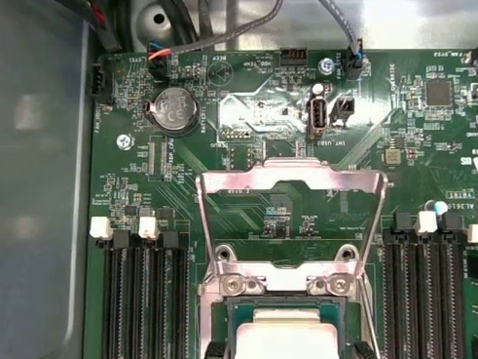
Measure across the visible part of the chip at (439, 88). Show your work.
Real span: about 1.2 cm
Edge pixels: (439, 80), (439, 105)
Span in pixels = 105 - 80 = 25 px
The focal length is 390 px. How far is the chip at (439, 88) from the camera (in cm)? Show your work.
Distance from the camera = focal length * real span / span in pixels = 390 * 1.2 / 25 = 18.7 cm
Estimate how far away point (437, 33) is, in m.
0.20
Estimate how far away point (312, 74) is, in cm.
18.2
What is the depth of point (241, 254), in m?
0.17
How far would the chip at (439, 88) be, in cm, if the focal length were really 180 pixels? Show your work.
Distance from the camera = focal length * real span / span in pixels = 180 * 1.2 / 25 = 8.6 cm
